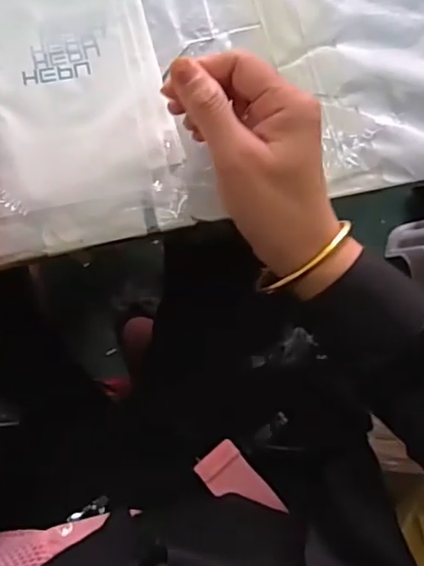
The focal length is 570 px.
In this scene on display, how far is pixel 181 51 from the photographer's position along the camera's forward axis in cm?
39.2

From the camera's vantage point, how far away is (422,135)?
1.364 feet

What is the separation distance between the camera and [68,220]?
0.370m

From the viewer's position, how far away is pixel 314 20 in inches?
16.19

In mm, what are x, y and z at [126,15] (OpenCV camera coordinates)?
(-61, -192, 383)

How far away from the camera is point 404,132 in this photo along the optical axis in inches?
16.29

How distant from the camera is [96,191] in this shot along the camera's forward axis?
1.218ft

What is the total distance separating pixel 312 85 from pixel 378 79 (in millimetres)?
48

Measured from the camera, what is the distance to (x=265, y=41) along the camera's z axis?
404 mm

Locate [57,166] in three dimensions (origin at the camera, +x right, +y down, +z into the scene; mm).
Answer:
(-104, -78, 366)

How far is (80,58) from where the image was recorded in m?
0.378

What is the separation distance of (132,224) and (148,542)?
0.186 metres

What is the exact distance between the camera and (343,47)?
0.412 m

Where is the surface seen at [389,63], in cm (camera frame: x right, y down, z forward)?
(12.8, -16.1, 41.6)

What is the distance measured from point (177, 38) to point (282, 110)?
0.134m
